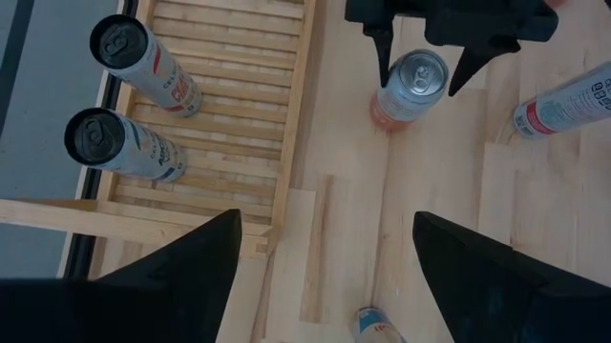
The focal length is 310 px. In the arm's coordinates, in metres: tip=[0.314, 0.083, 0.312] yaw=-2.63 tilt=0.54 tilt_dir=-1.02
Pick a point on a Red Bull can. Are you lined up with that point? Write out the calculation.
Red Bull can: at (574, 105)
Spot straight below the gripper: (322, 232)
Offset right in the image ~ 0.287 m
Offset up in the image ~ 0.139 m
Image right, in the arm's axes = (cos(yaw), sin(yaw)) = (cos(-2.63), sin(-2.63)) = (-0.872, -0.490)
Image up, in the arm's axes = (-sin(yaw), cos(yaw)) = (0.490, -0.872)
Move = offset right * image right + offset up * image up = 0.287 * (-0.872, -0.490) + 0.139 * (0.490, -0.872) = (-0.182, -0.262) m
Goal = tip + move = (0.314, 0.083) + (-0.182, -0.262) = (0.132, -0.179) m
Length of the move = sqrt((-0.182)**2 + (-0.262)**2) = 0.319 m
Lined up (within 0.02 m)? 0.319 >= 0.02, so no
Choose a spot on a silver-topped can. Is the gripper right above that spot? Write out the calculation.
Silver-topped can: at (412, 91)
Spot straight below the gripper: (322, 232)
Offset right in the image ~ 0.097 m
Offset up in the image ~ 0.145 m
Image right, in the arm's axes = (cos(yaw), sin(yaw)) = (cos(-2.63), sin(-2.63)) = (-0.872, -0.490)
Image up, in the arm's axes = (-sin(yaw), cos(yaw)) = (0.490, -0.872)
Move = offset right * image right + offset up * image up = 0.097 * (-0.872, -0.490) + 0.145 * (0.490, -0.872) = (-0.014, -0.174) m
Goal = tip + move = (0.314, 0.083) + (-0.014, -0.174) = (0.300, -0.091) m
Length of the move = sqrt((-0.014)**2 + (-0.174)**2) = 0.175 m
Lined up (within 0.02 m)? 0.175 >= 0.02, so no
